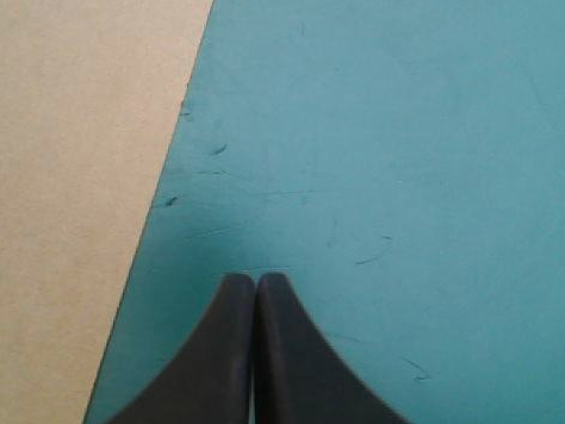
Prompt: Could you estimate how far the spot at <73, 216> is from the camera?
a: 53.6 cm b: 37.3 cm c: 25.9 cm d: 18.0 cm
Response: c

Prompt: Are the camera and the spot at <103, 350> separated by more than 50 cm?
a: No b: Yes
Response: a

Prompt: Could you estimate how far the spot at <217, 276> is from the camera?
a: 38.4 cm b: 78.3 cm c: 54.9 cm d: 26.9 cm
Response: d

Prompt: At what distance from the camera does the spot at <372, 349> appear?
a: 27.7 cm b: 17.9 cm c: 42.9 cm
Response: a

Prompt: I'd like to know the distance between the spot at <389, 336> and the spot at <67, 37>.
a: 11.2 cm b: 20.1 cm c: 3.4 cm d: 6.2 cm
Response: b

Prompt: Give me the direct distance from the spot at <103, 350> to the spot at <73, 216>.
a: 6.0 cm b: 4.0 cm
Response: a

